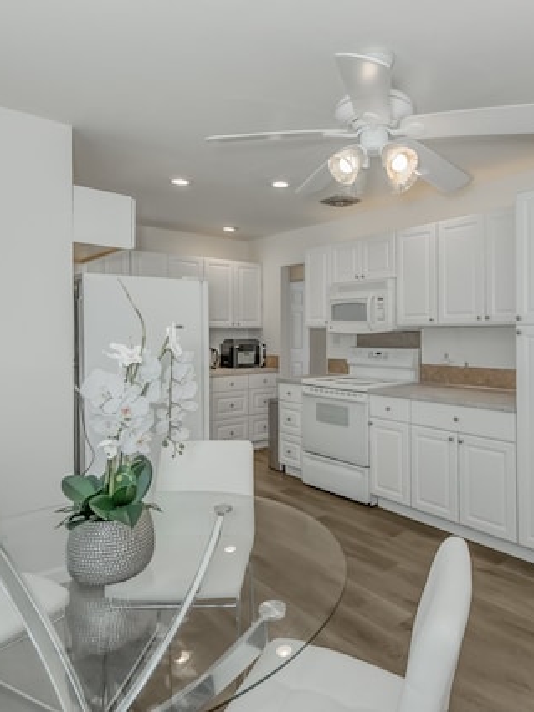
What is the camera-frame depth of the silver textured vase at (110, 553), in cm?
136.8
